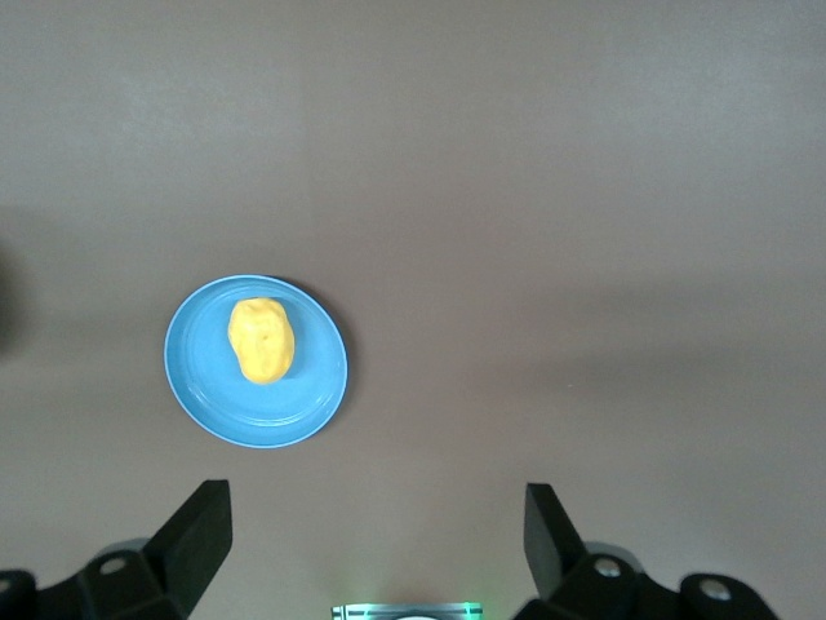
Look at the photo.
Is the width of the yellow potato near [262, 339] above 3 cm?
Yes.

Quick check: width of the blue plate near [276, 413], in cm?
19.8 cm.

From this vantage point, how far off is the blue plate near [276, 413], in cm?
57.0 cm.

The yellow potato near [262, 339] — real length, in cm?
8.7 cm.

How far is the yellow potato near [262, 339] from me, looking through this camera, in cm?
49.7 cm.

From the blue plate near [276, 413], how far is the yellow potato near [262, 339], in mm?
115 mm.

